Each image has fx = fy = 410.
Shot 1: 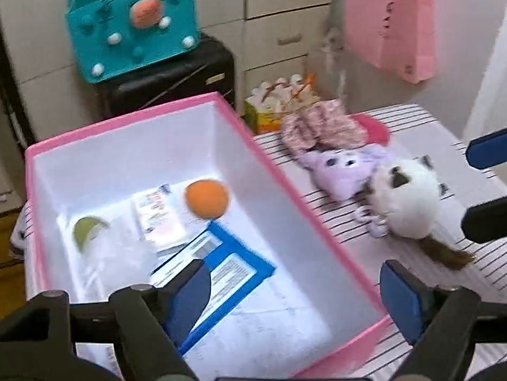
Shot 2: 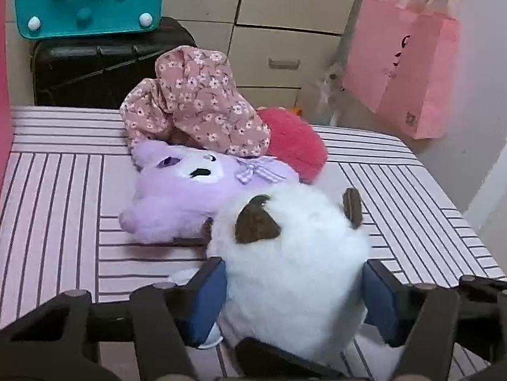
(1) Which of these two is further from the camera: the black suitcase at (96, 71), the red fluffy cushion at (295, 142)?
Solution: The black suitcase sits farther back.
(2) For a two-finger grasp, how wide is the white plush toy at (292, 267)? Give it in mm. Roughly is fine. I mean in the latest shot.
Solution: Around 62 millimetres across.
